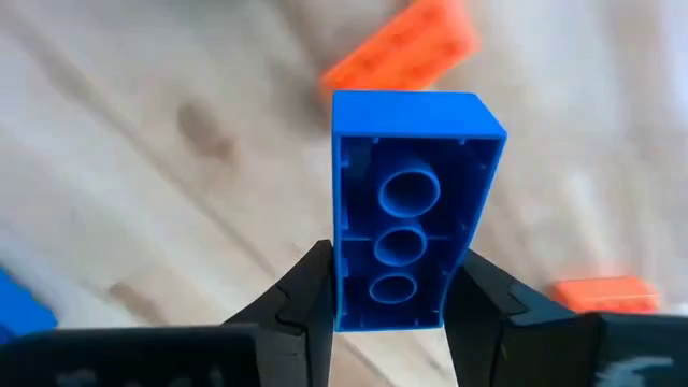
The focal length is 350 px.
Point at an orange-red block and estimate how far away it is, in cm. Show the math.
Pixel: (621, 295)
Opposite edges: (550, 295), (657, 295)
Apparent span = 657 - 550 = 107 px
Real span ≈ 8.5 cm
Depth = focal length × real span / apparent span = 350 × 8.5 / 107 = 27.8 cm
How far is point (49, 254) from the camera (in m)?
0.19
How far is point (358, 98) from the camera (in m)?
0.08
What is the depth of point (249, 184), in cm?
19.3
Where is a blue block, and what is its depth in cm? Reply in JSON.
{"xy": [388, 214], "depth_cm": 7.8}
